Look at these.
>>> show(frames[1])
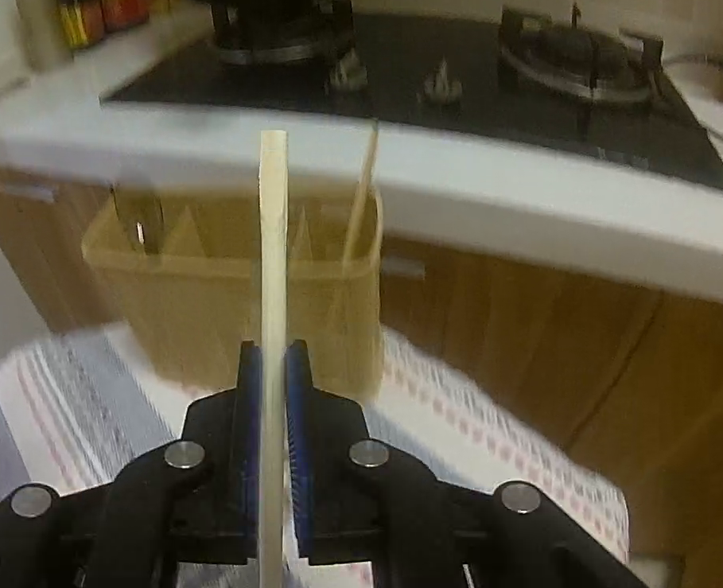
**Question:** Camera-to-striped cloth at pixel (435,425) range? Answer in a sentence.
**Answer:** I'd say 0.349 meters.

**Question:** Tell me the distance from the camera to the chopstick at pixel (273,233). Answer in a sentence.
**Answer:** I'd say 0.127 meters.

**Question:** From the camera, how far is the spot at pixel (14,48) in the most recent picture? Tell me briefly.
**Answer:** Around 0.632 meters.

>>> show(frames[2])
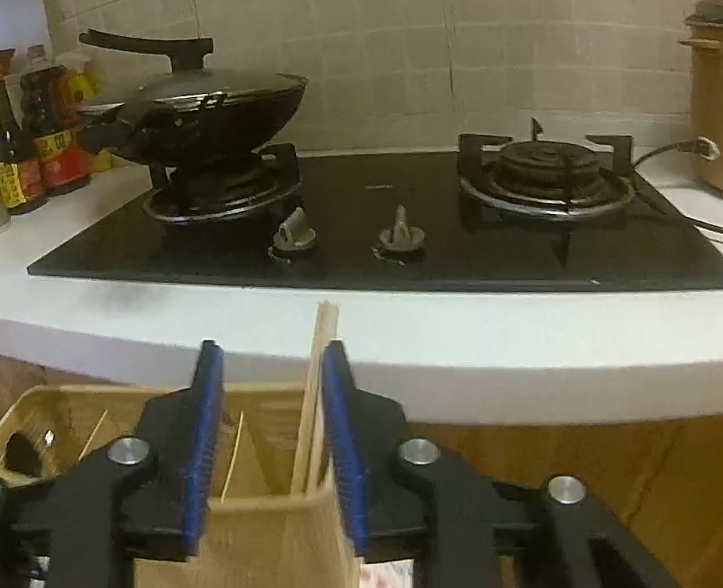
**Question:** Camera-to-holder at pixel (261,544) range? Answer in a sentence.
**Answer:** The camera is 0.200 meters from the holder at pixel (261,544).

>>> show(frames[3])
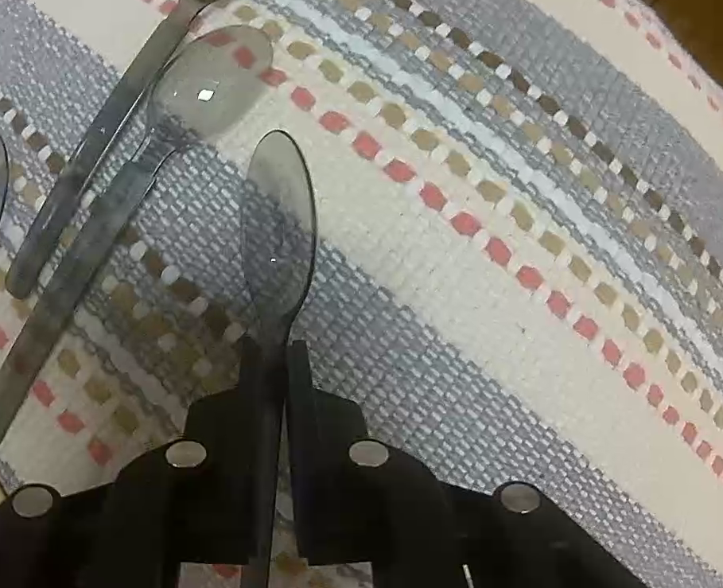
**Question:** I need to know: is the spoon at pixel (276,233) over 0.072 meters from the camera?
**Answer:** Yes.

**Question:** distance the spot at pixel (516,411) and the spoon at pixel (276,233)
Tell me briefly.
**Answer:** About 0.091 meters apart.

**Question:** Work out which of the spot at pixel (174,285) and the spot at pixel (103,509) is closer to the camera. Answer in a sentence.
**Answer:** The spot at pixel (103,509) is closest.

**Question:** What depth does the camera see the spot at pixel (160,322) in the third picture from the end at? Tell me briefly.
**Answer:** 0.318 meters, roughly.

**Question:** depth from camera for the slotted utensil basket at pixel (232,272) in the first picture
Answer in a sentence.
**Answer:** The camera is 0.267 meters from the slotted utensil basket at pixel (232,272) in the first picture.

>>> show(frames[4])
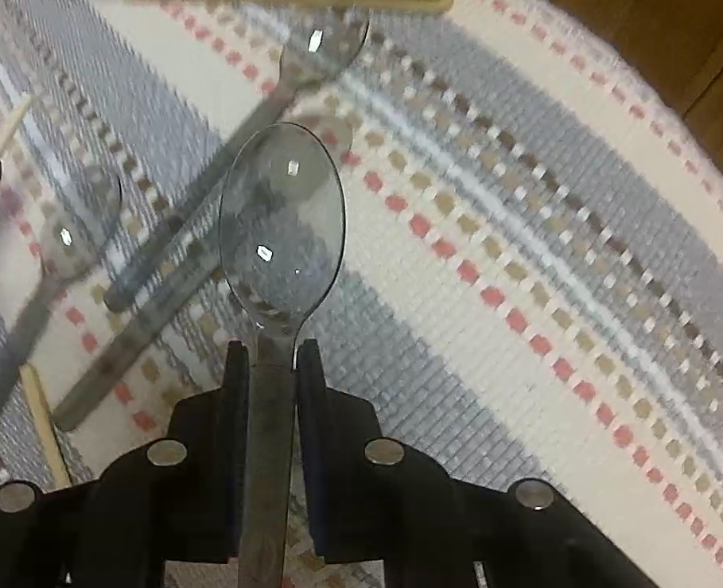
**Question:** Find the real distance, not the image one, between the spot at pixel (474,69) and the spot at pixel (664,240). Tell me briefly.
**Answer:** About 0.117 meters, straight-line.

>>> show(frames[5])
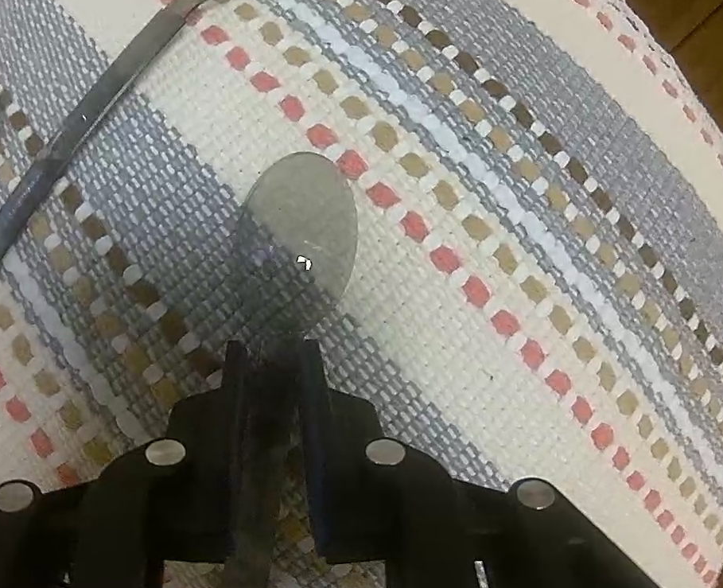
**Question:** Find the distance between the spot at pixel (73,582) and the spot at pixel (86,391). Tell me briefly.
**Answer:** Just about 0.087 meters.

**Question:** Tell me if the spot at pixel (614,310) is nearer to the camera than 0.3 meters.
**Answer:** Yes.

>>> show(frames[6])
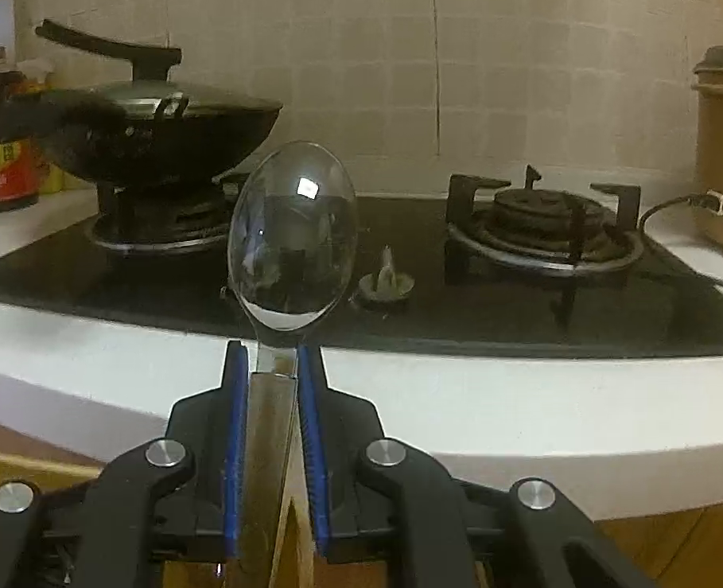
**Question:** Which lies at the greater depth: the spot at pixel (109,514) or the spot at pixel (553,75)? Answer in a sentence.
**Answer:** I think the spot at pixel (553,75).

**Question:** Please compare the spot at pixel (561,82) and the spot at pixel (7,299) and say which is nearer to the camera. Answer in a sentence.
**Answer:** The spot at pixel (7,299) is closer.

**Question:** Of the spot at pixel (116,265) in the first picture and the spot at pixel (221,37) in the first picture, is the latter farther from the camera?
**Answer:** Yes.

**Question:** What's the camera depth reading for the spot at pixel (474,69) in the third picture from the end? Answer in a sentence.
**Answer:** That's 0.205 meters.

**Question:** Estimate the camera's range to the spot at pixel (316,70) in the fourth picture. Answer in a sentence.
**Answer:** It's roughly 0.203 meters from the lens.

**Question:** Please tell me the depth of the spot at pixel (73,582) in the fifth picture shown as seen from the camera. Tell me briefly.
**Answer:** 0.048 meters.

